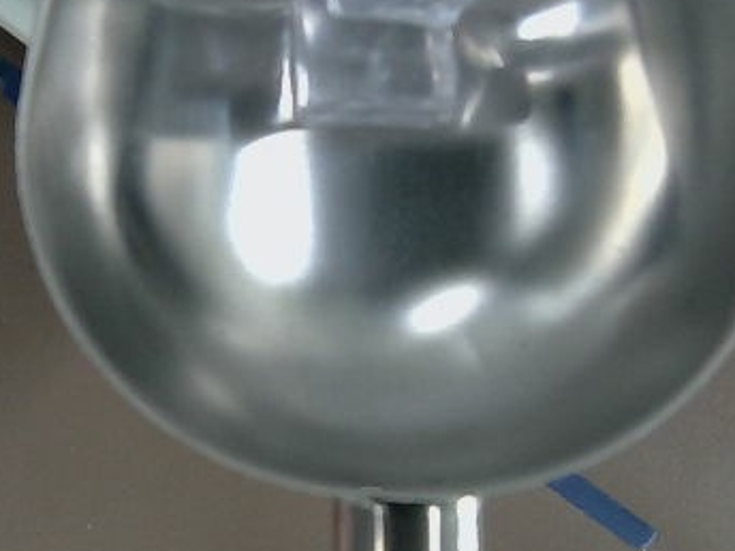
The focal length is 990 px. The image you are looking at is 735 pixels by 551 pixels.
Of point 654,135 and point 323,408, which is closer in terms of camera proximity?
point 323,408

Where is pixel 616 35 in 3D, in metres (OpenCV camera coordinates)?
(0.038, -0.037, 0.155)

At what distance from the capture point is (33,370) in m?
0.303

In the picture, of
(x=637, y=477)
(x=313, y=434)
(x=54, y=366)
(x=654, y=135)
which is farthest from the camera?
(x=637, y=477)

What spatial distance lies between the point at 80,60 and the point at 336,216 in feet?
0.157

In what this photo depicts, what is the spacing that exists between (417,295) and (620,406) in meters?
0.038

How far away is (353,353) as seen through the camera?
0.438 feet

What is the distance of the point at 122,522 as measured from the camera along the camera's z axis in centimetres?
32.1

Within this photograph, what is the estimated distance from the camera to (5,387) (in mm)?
304

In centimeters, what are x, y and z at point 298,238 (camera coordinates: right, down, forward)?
(-1.0, -0.5, 13.7)

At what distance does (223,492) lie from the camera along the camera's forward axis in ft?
1.060

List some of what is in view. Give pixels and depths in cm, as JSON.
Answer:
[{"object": "trough", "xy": [407, 270], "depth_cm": 13.6}]

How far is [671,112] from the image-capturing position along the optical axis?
6.30 inches

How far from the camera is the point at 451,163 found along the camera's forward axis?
141mm

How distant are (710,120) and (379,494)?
113 millimetres

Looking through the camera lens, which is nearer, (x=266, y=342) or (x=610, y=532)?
(x=266, y=342)

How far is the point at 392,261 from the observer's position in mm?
137

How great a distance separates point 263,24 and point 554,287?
0.056 m
